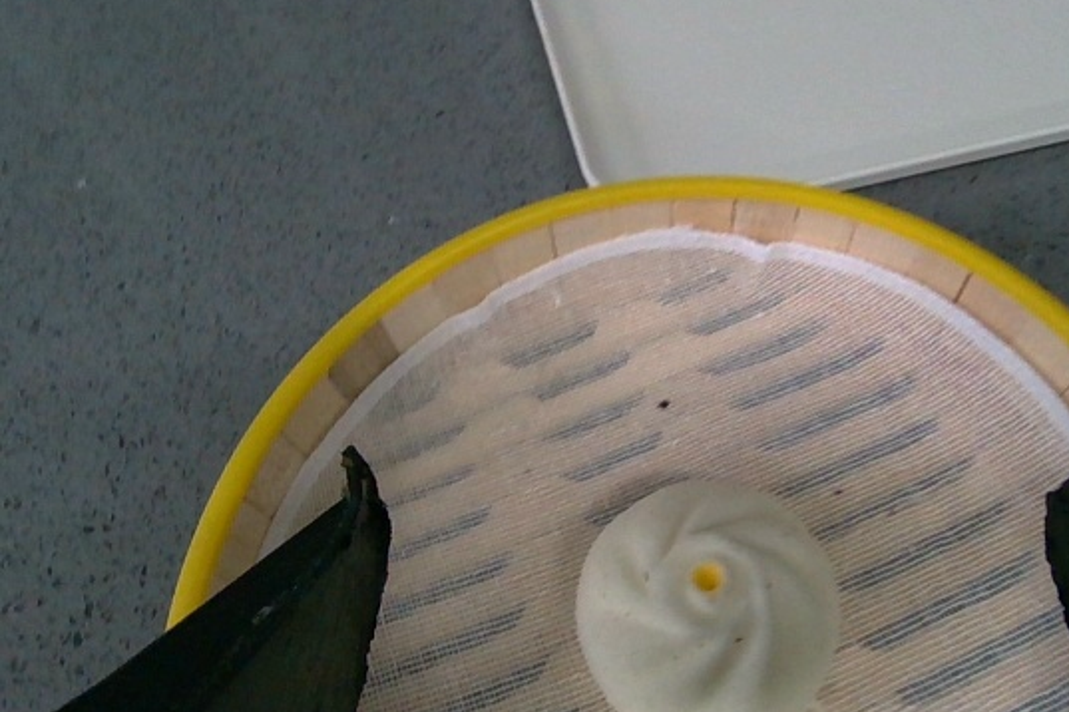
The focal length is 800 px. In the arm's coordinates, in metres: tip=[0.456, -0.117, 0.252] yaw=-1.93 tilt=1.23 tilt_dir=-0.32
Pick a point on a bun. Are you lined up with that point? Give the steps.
Bun: at (707, 611)
Where the gripper would land if lowered straight down: (707, 686)
Offset right in the image ≈ 0.000 m
Offset up in the image ≈ 0.013 m
Image right, in the arm's axes = (cos(yaw), sin(yaw)) = (cos(-1.93), sin(-1.93)) = (-0.352, -0.936)
Image up, in the arm's axes = (-sin(yaw), cos(yaw)) = (0.936, -0.352)
Move = offset right · image right + offset up · image up = 0.000 · (-0.352, -0.936) + 0.013 · (0.936, -0.352) = (0.012, -0.005) m
Goal = tip + move = (0.456, -0.117) + (0.012, -0.005) = (0.468, -0.122) m
Length of the move = √(0.012² + (-0.005)²) = 0.013 m
Lined up (within 0.02 m)? 0.013 < 0.02, so yes
